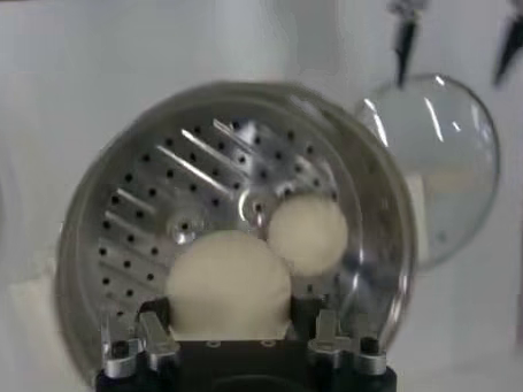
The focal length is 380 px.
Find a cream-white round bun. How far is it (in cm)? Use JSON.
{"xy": [307, 228], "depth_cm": 32.8}
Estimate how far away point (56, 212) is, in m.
0.463
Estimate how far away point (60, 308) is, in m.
0.272
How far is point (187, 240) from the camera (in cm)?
35.4
